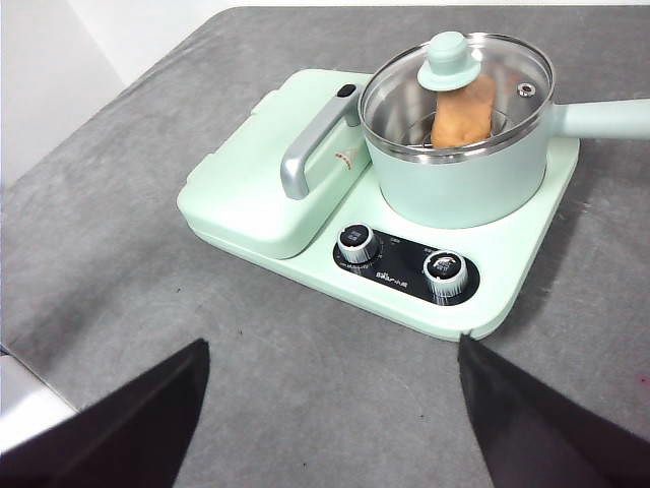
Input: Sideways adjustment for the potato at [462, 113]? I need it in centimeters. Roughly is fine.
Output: right by 11
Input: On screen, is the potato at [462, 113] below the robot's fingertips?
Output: no
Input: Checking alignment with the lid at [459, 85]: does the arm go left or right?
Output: right
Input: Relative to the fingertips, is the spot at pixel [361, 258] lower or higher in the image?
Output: higher
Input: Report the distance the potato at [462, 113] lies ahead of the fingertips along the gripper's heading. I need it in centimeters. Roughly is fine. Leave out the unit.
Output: 28
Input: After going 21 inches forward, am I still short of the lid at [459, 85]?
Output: no
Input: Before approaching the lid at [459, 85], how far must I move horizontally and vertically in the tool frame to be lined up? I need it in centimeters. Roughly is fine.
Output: right by 10 / up by 6
